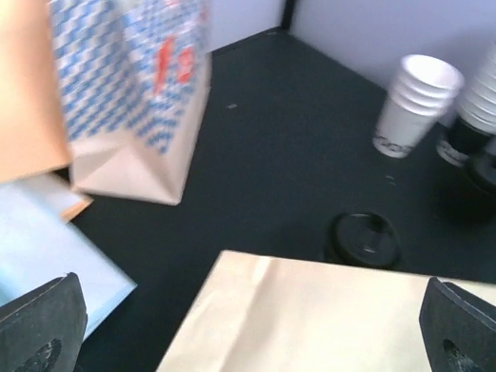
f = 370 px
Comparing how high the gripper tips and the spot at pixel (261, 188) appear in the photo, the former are lower.
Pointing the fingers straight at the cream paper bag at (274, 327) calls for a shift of 1.5 cm to the right and 17.2 cm down.
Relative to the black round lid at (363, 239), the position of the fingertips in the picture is lower.
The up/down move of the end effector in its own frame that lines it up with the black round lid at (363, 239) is 17.3 cm down.
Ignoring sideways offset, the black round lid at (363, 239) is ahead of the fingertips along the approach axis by 26.7 cm.
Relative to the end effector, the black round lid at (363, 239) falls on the right.
